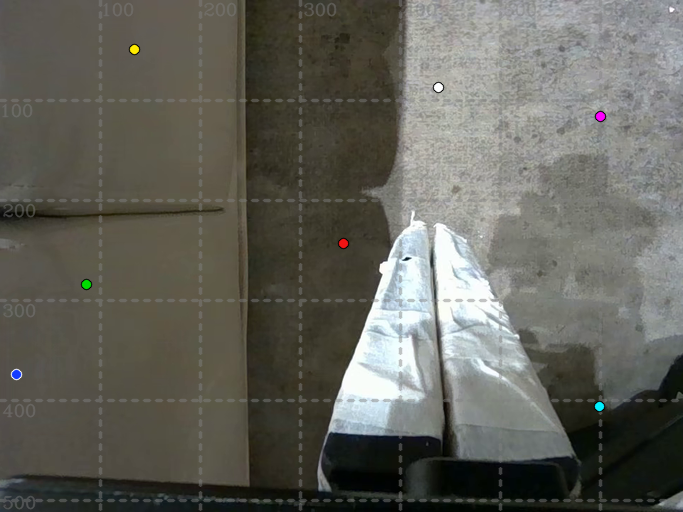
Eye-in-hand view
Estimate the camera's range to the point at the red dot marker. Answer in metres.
approximately 0.539 m
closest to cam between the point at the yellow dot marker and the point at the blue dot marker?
the point at the blue dot marker
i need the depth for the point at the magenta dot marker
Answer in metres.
approximately 0.482 m
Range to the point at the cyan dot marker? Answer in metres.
approximately 0.516 m
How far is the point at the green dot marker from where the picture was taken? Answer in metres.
approximately 0.202 m
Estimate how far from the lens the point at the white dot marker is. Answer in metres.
approximately 0.506 m
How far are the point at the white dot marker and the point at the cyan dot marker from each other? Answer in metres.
approximately 0.416 m
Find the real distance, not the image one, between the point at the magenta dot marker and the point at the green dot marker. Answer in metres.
approximately 0.508 m
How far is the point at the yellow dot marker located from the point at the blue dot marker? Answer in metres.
approximately 0.143 m
